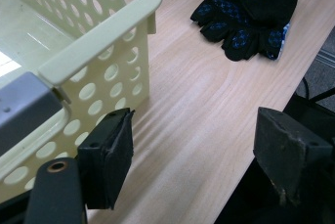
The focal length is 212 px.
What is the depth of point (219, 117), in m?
0.153
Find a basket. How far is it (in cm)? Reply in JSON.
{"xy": [98, 43], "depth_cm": 7.4}
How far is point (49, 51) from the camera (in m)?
0.179
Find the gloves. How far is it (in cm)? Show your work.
Position in the image: (249, 19)
Endpoints: (198, 25), (288, 25)
Size in pixels = 288 - 198 = 90 px
True size: about 8.3 cm
Depth = focal length * true size / size in pixels = 212 * 8.3 / 90 = 19.6 cm
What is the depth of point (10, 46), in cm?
18.0
